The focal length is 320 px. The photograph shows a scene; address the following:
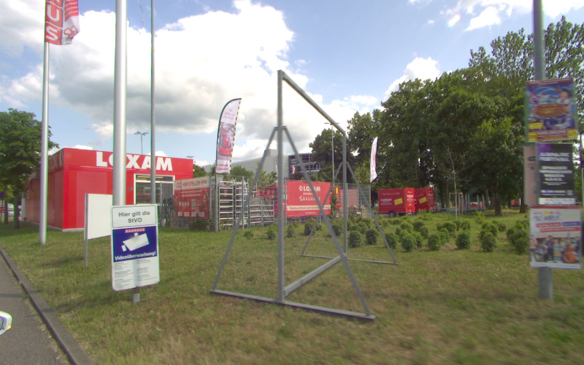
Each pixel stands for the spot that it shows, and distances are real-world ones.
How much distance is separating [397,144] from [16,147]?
5576cm

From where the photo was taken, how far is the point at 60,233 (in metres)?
13.2

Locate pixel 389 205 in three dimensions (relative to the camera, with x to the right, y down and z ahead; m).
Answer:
(8.09, 1.84, 26.47)

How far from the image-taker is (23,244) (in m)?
11.0

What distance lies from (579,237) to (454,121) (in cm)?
3103

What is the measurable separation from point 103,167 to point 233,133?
267 inches

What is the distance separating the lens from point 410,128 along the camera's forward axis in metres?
52.1

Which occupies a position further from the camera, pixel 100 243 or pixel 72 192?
pixel 72 192

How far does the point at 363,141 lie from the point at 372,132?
263cm

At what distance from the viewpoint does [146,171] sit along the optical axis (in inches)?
655

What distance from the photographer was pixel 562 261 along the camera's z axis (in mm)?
4329

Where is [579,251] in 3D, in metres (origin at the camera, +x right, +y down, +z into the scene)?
(3.88, 0.89, 4.26)

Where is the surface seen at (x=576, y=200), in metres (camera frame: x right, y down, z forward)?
(3.97, 0.25, 4.42)

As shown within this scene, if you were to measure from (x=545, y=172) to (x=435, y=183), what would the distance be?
180 ft

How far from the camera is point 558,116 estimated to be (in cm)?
442

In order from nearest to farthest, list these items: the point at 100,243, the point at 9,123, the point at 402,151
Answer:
the point at 100,243 → the point at 9,123 → the point at 402,151

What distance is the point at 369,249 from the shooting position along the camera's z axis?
9190mm

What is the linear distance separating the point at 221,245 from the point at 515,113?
2785 centimetres

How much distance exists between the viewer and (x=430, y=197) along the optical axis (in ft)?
90.5

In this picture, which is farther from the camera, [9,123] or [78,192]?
[9,123]

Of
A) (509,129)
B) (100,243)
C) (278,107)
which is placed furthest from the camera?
(509,129)

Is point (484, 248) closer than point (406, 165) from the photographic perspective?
Yes

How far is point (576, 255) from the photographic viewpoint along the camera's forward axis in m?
4.28
